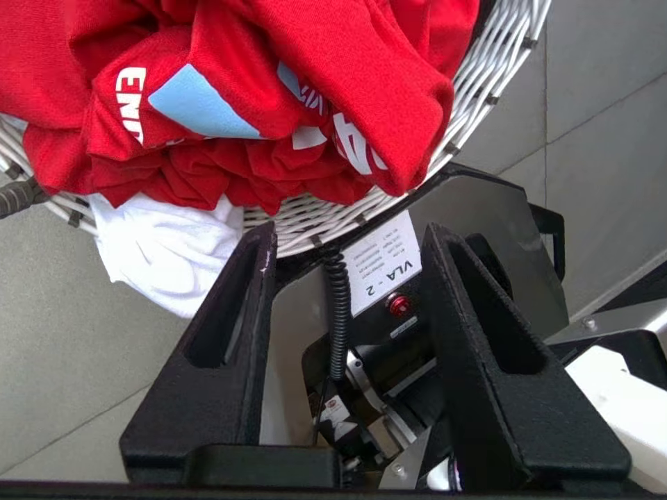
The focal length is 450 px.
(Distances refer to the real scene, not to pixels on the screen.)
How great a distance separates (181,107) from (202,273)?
14.5 cm

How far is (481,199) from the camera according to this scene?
511mm

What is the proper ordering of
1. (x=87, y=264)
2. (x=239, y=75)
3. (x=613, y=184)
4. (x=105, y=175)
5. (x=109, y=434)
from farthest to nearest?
(x=613, y=184)
(x=109, y=434)
(x=87, y=264)
(x=105, y=175)
(x=239, y=75)

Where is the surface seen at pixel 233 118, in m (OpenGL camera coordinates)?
(-0.035, 0.046, -0.156)

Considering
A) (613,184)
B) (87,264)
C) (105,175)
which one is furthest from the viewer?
(613,184)

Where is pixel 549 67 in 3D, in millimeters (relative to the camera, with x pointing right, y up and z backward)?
(372, 319, -807)

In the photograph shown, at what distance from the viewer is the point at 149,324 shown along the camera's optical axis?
0.66 m

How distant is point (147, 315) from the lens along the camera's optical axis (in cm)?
65.6

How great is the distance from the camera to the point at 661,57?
3.032ft

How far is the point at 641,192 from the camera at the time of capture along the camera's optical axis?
114.0 centimetres

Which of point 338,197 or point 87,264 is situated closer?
point 338,197

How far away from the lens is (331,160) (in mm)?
206

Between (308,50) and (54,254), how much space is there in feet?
1.78

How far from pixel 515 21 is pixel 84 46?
0.28 metres

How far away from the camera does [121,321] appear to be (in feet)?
2.10

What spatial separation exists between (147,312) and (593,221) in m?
1.00

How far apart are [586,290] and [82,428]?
1.21 meters

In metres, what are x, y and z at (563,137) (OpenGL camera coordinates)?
(0.446, 0.221, -0.906)

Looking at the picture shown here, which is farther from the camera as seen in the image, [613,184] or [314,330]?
[613,184]

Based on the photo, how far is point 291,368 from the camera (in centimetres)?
49.0

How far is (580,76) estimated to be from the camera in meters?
0.85

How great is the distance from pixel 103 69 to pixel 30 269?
49.1 cm

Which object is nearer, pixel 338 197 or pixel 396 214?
pixel 338 197
